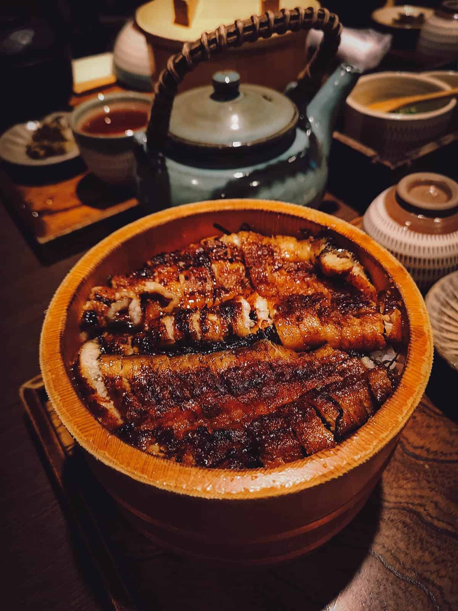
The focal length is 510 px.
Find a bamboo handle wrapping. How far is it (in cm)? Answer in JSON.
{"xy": [238, 39], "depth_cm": 30.5}
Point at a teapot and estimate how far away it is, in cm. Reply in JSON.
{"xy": [242, 123], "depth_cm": 35.8}
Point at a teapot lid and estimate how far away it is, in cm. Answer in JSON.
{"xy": [231, 114], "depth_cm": 36.0}
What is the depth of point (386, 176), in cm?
44.7
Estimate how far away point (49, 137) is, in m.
0.539
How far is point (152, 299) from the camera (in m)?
0.314
